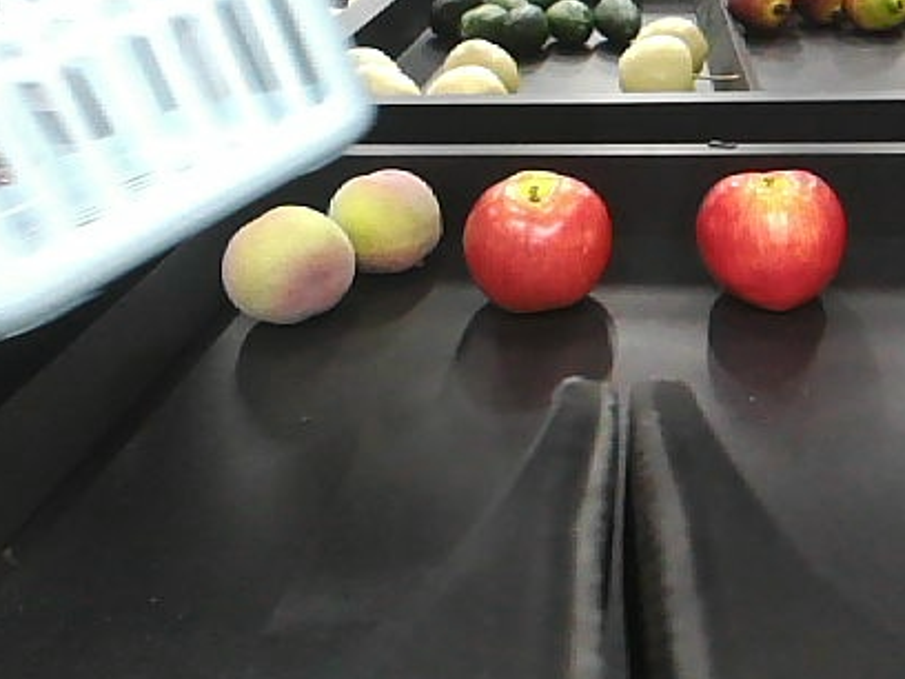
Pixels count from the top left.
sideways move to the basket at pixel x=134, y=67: 174 mm to the left.
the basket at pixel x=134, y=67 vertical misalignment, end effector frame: 32 mm down.
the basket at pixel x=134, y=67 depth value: 404 mm.
